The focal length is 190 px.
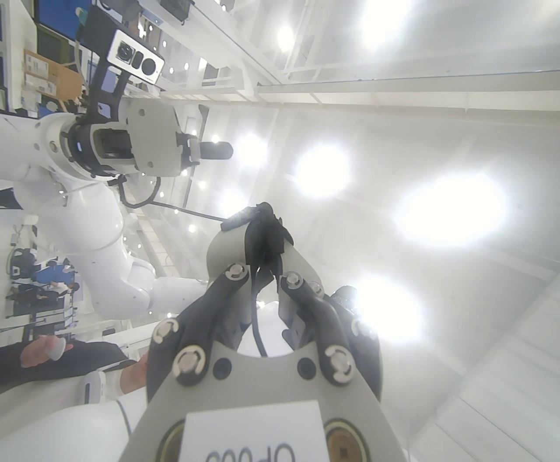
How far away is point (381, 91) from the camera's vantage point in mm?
3558

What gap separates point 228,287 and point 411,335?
5.422 m

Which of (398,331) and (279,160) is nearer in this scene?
(398,331)

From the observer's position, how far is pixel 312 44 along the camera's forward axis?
4.400m

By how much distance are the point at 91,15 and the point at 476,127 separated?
499.2 cm

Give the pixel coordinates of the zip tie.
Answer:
(235,223)

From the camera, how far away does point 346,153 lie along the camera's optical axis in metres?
4.355

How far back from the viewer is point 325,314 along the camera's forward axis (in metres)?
0.073

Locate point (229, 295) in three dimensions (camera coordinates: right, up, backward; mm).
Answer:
(-17, -28, -82)

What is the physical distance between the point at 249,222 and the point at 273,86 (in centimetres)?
606.7

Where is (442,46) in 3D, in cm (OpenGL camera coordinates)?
(267.3, 281.6, -300.5)

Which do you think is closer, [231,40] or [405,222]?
[405,222]

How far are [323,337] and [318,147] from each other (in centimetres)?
518.9

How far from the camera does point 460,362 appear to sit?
3.732m

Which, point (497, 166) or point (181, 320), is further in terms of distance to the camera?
point (497, 166)

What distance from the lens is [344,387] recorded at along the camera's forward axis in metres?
0.055

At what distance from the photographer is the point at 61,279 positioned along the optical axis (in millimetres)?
3666

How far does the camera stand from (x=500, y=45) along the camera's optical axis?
262.8 centimetres
